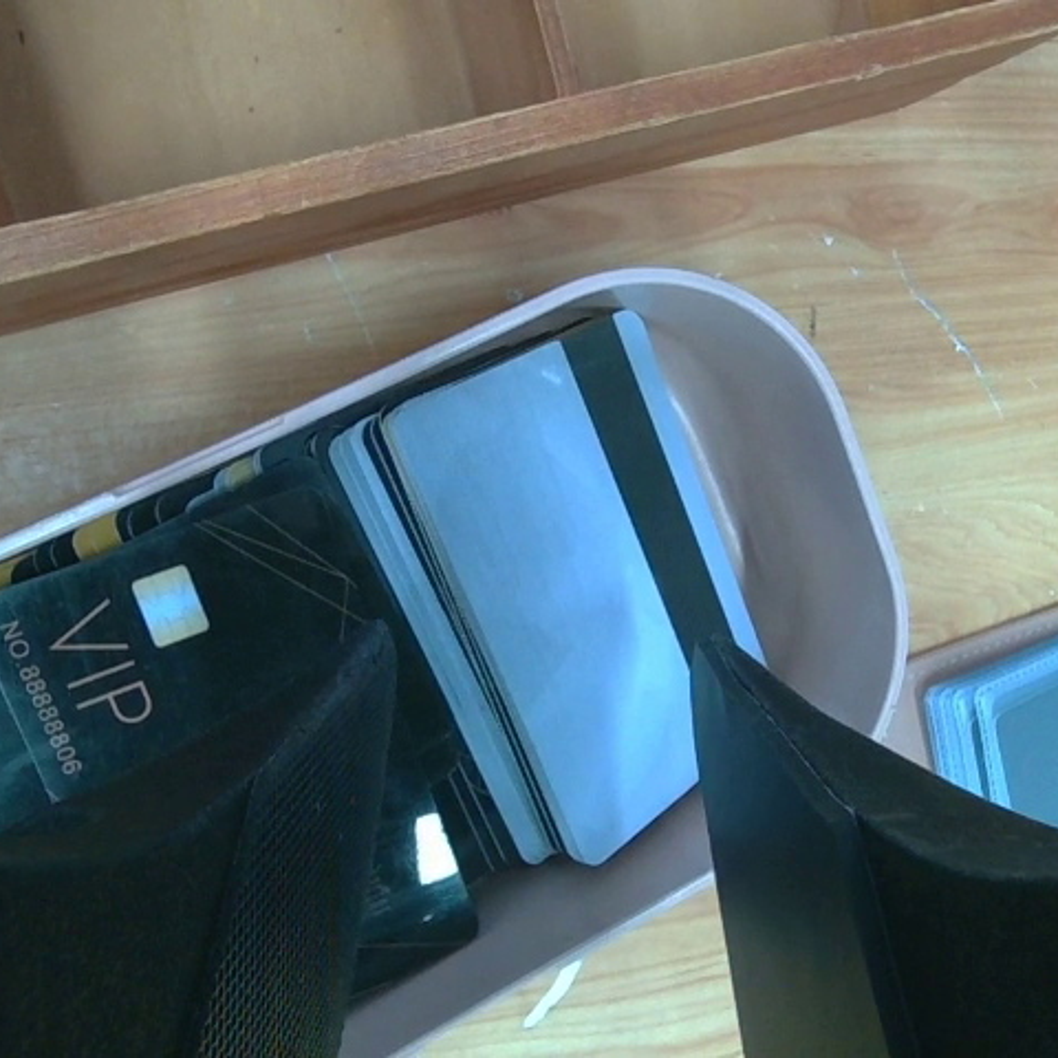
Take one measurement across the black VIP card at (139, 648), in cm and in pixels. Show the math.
Physical size ≈ 5.7 cm
Opposite edges: (5, 706), (360, 554)
Size in the image = √((360 - 5)² + (706 - 554)²) = 386 px
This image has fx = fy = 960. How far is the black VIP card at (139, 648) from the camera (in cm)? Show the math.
Depth = focal length × physical size / size in the image = 960 × 5.7 / 386 = 14.2 cm
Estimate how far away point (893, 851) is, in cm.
6.8
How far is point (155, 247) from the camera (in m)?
0.123
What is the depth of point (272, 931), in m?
0.085
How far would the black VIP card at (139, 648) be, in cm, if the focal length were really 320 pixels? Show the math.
Depth = focal length × physical size / size in the image = 320 × 5.7 / 386 = 4.7 cm
